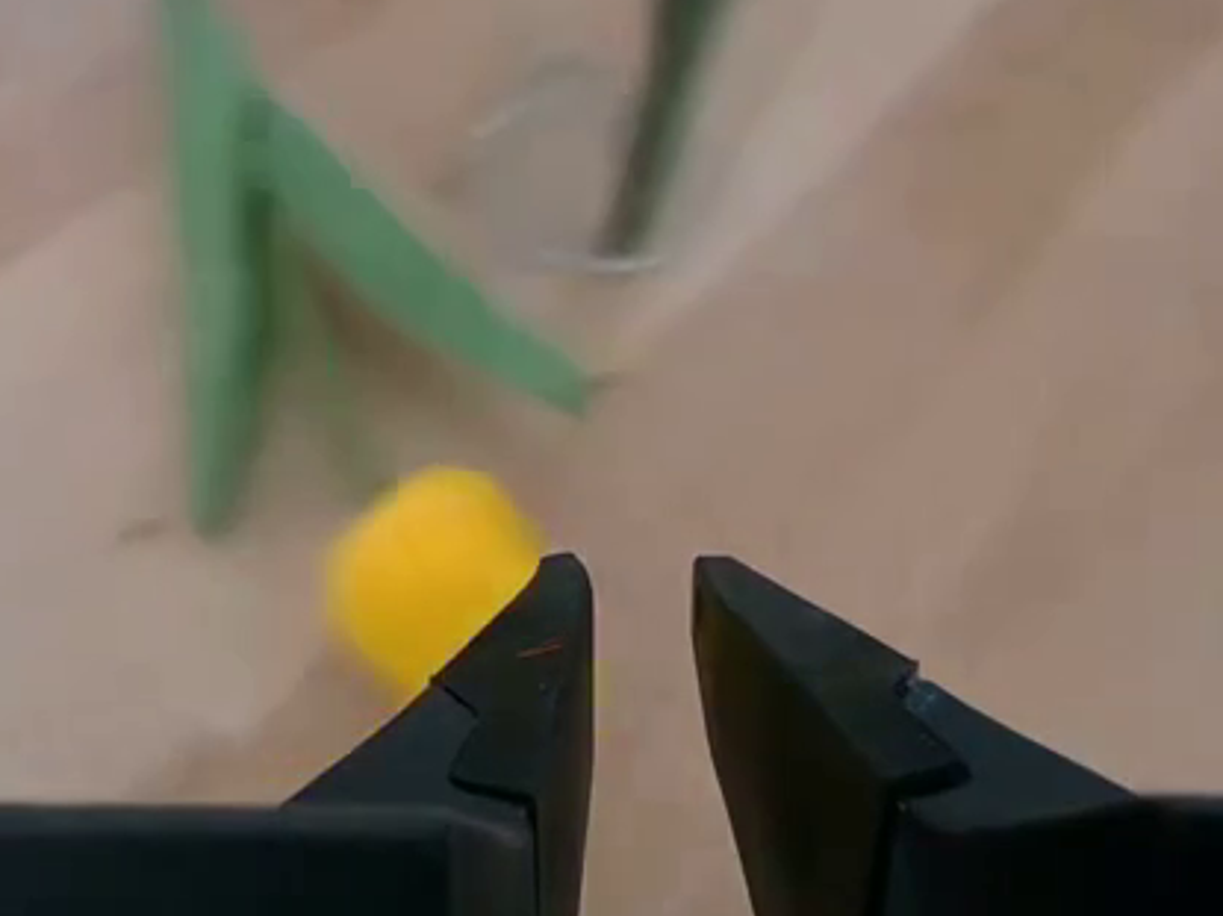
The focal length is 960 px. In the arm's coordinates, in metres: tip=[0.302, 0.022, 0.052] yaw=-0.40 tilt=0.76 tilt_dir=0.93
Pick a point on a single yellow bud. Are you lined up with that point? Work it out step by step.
Single yellow bud: pixel (431, 569)
Going straight down, the gripper lands at: (528, 684)
Gap right in the image ~ -0.020 m
Gap up in the image ~ 0.012 m
Image right, in the arm's axes = (cos(yaw), sin(yaw)) = (cos(-0.40), sin(-0.40)) = (0.921, -0.389)
Image up, in the arm's axes = (-sin(yaw), cos(yaw)) = (0.389, 0.921)
Move = gap right * image right + gap up * image up = -0.020 * (0.921, -0.389) + 0.012 * (0.389, 0.921) = (-0.014, 0.019) m
Goal = tip + move = (0.302, 0.022) + (-0.014, 0.019) = (0.288, 0.041) m
Length of the move = sqrt((-0.014)**2 + 0.019**2) = 0.024 m
Lined up (within 0.02 m)? 0.024 >= 0.02, so no
